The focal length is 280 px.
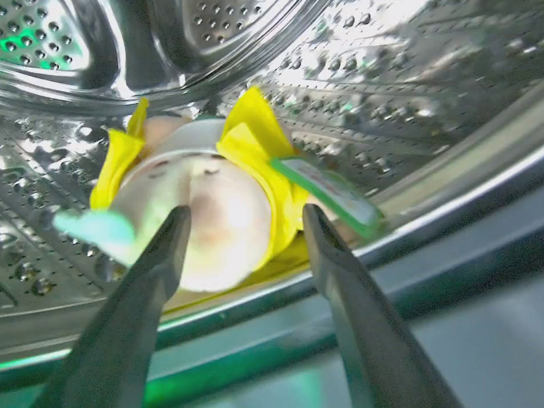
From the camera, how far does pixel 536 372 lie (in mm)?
83

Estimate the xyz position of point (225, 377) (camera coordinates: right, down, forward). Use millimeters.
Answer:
(-19, 71, 114)

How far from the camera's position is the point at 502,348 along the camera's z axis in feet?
0.293

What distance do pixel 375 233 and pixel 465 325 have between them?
0.138ft

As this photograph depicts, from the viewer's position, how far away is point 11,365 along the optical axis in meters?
0.096

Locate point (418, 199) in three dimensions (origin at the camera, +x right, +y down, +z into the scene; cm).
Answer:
(5.9, -0.2, 11.7)

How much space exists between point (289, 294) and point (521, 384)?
79 millimetres

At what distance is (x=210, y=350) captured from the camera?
117mm

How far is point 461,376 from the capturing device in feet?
0.301

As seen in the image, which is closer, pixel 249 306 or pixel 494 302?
pixel 494 302

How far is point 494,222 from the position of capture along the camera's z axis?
100 millimetres

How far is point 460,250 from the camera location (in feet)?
0.338

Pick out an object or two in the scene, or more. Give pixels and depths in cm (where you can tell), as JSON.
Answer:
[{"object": "grey door seal", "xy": [491, 226], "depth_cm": 10.0}, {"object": "plush laundry", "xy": [209, 215]}]

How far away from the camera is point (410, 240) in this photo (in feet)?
0.376

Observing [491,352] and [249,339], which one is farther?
[249,339]

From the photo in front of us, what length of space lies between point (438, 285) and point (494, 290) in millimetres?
16

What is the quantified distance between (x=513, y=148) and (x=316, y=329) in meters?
0.099
